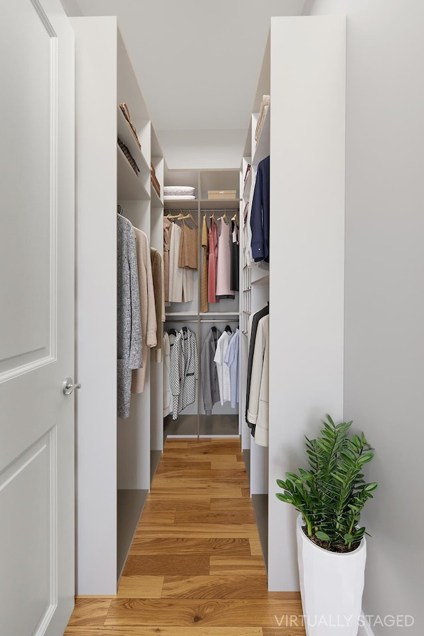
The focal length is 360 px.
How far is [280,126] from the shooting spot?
1448 mm

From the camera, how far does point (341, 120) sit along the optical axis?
1447mm

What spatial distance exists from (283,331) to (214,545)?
45.4 inches

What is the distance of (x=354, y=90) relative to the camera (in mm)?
1360

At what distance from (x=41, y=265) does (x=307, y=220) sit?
1010 millimetres

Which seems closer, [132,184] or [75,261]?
[75,261]

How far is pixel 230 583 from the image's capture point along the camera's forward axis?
5.03 feet

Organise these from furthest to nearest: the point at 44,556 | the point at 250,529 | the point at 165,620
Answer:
the point at 250,529
the point at 165,620
the point at 44,556

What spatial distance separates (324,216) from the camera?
1.46 metres

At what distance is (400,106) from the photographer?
1.05 metres

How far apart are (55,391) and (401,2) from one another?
1.60 m

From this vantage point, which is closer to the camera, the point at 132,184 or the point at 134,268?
the point at 134,268

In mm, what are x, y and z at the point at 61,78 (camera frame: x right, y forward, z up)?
(-522, 1241, 830)

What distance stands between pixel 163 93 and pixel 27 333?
2.78m

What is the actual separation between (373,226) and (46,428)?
127cm

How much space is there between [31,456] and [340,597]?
3.41 feet

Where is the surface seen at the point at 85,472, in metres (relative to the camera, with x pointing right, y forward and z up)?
(-0.52, 1.48, -0.64)

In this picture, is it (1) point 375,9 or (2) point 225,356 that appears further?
(2) point 225,356

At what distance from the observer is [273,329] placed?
147 cm

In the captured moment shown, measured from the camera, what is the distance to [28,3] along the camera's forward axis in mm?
1029

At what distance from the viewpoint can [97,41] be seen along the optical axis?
1.45 metres

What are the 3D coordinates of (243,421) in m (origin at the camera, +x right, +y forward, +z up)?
(0.26, 2.95, -0.85)

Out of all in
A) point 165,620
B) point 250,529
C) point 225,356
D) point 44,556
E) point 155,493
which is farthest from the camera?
point 225,356
